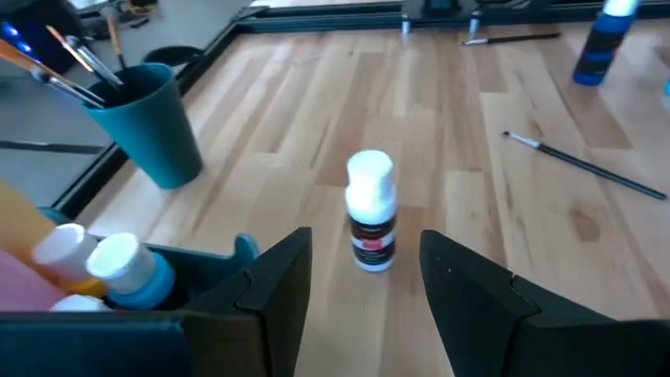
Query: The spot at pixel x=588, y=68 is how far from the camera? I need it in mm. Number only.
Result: 390
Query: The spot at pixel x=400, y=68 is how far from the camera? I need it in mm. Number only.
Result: 480
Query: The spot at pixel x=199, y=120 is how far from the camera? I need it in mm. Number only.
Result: 446
